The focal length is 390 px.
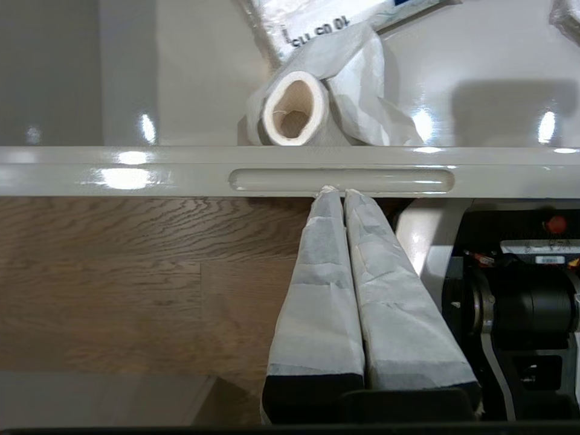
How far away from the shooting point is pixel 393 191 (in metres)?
0.218

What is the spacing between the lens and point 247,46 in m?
0.418

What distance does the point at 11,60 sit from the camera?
1.048ft

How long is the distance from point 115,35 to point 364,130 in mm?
287

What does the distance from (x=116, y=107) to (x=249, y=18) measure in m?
0.173

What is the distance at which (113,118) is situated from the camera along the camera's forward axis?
1.427 feet

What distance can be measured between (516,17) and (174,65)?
36.6 cm

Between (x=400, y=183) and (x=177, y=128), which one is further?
(x=177, y=128)

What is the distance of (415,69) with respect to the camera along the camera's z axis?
0.414 metres

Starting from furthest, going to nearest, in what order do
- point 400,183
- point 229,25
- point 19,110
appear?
point 229,25 > point 19,110 > point 400,183

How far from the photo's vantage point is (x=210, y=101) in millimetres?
425

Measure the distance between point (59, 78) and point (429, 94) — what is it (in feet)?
1.202

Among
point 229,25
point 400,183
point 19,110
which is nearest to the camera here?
point 400,183

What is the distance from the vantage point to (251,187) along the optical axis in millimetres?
225

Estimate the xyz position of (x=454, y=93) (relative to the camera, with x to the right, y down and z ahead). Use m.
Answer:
(0.177, -0.133, 0.413)

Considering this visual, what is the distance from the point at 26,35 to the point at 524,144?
0.484m

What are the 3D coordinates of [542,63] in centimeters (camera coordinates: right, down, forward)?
(26.8, -16.4, 40.3)

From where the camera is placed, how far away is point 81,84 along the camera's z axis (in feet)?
1.317

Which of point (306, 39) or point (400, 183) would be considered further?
point (306, 39)

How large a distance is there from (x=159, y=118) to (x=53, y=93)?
100 mm

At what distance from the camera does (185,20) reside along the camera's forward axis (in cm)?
42.2

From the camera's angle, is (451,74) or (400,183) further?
(451,74)

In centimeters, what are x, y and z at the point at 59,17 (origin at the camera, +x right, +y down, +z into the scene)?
(-21.2, -18.4, 36.9)
